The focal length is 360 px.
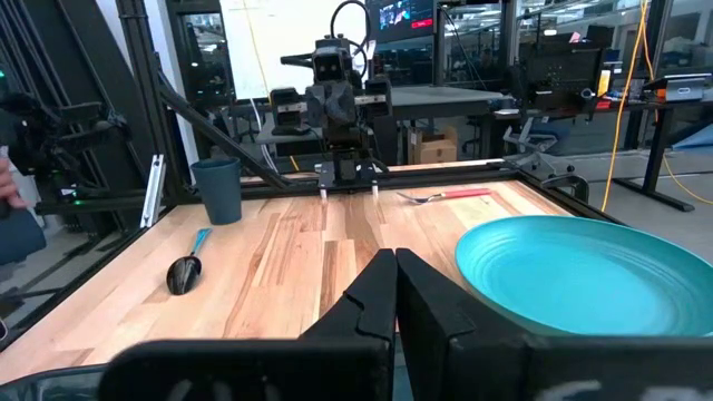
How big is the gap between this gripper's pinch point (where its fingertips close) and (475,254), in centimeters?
39.6

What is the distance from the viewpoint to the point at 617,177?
11.116 feet

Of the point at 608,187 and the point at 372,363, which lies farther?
the point at 608,187

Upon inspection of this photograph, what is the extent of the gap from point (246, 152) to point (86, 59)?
8.273ft

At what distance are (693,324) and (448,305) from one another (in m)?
0.40

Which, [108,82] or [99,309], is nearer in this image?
[99,309]

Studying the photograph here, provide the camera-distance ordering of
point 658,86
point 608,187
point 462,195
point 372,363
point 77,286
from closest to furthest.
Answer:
point 372,363 < point 77,286 < point 462,195 < point 658,86 < point 608,187

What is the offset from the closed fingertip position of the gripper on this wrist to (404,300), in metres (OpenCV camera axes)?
(-0.001, 0.005, -0.025)

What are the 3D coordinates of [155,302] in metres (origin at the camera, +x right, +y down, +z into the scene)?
(-0.248, 0.121, 0.428)

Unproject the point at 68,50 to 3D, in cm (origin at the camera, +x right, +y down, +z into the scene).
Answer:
(-194.3, -98.8, 235.2)

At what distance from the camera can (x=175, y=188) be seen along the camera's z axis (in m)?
0.74

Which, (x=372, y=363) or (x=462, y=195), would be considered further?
(x=462, y=195)

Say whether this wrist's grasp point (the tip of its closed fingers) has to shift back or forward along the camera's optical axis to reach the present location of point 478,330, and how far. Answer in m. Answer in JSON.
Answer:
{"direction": "back", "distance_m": 0.049}

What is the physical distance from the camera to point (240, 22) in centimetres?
308.0

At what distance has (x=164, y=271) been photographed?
0.49 m

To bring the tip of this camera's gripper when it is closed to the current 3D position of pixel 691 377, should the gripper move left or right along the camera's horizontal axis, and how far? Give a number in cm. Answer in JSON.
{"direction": "right", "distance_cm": 2.1}

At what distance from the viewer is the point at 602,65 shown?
2.24 metres

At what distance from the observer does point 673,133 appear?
4086mm

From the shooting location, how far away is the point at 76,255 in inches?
95.64

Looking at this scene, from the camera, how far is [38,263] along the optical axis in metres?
2.34

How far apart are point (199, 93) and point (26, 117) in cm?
308.9

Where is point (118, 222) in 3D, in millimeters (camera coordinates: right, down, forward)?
(-1854, 161, 2711)

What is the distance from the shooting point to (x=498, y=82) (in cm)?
348.1

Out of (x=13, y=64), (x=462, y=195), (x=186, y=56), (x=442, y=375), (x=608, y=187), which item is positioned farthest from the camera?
(x=186, y=56)

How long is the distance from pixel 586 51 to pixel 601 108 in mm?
373

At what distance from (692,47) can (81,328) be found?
5.28 m

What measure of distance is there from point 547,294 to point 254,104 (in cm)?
328.2
